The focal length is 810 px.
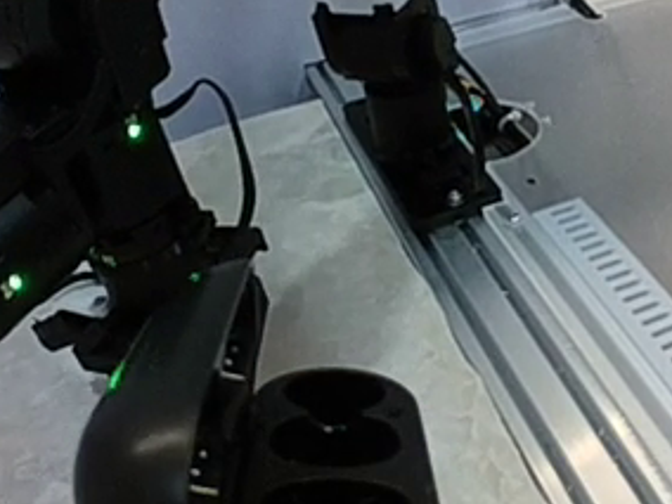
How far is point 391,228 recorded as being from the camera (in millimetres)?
569

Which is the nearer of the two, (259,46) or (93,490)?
(93,490)

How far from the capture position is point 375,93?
58.0 centimetres

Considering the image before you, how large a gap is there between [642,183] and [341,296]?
231mm

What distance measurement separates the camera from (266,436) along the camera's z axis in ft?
0.327

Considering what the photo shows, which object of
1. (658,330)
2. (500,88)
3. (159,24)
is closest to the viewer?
(159,24)

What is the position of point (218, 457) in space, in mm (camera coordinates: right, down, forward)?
(-13, 23, 88)

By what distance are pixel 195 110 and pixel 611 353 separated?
501mm

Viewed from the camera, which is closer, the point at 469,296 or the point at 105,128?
the point at 105,128

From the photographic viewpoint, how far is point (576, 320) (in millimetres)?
462

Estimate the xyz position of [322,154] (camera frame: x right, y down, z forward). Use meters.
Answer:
(-0.011, -0.081, 0.667)

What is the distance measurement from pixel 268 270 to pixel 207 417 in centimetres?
47.3

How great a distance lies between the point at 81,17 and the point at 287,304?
0.925ft

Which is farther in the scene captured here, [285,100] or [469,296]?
[285,100]

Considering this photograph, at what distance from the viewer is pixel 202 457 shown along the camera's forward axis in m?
0.083

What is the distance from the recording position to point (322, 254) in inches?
22.18

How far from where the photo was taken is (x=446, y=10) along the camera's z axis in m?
0.802

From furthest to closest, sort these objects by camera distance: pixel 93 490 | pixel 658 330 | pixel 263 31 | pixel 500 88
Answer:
pixel 263 31 > pixel 500 88 > pixel 658 330 > pixel 93 490

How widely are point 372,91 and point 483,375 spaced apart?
237 millimetres

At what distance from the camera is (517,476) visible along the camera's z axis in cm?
38.8

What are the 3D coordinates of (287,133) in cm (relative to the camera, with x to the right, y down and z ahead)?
(-4.3, -10.4, 70.6)

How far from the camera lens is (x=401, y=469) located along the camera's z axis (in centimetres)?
9.5

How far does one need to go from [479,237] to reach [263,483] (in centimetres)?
46.4
